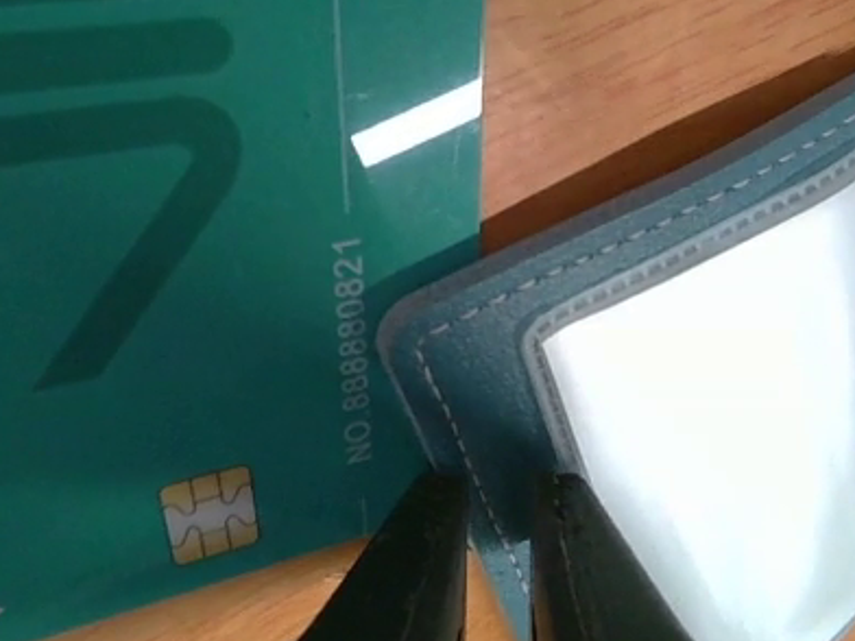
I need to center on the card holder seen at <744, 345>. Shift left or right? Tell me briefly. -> right
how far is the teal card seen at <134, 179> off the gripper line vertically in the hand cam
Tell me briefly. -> 1.8 inches up relative to the gripper axis.
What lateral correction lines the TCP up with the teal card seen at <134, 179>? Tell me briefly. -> That's 1.1 inches to the left.
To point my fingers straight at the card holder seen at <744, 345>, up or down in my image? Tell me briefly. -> Up in the wrist-cam view.
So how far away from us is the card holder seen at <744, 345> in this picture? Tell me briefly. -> The card holder seen at <744, 345> sits about 3.8 inches away.
